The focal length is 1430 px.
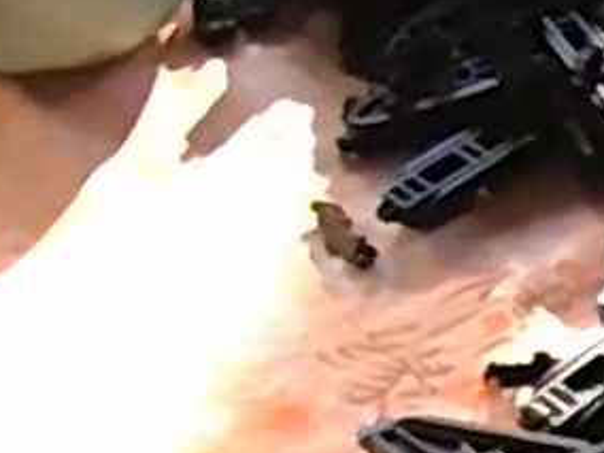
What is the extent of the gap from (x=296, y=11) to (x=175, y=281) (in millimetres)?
161

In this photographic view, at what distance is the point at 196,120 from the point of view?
1.818 ft

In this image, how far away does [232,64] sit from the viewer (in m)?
0.577

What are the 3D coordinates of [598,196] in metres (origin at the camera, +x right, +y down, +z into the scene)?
(0.102, -0.010, 0.491)

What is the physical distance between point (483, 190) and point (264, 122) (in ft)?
0.298

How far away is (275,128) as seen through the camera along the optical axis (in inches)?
21.05

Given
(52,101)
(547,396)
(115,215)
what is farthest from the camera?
(52,101)

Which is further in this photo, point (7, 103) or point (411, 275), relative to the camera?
point (7, 103)

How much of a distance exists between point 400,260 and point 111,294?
0.318 feet

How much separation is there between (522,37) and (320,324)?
13.9 centimetres

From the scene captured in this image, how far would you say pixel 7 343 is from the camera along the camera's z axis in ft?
1.529

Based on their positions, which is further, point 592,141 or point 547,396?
point 592,141

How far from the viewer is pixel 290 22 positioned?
59.3cm

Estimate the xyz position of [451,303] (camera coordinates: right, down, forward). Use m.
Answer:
(0.049, 0.025, 0.465)

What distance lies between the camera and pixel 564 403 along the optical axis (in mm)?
406

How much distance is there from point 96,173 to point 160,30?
0.275ft

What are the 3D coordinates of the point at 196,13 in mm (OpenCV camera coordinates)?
(-44, -88, 593)

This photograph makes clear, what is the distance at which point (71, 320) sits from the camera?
47.2cm

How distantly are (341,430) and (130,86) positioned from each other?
0.663 ft

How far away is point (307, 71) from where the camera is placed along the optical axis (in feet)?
1.908

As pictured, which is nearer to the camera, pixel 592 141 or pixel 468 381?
pixel 468 381

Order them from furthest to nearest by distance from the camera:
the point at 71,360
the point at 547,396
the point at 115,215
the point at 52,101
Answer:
1. the point at 52,101
2. the point at 115,215
3. the point at 71,360
4. the point at 547,396

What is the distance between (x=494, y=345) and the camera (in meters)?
0.452
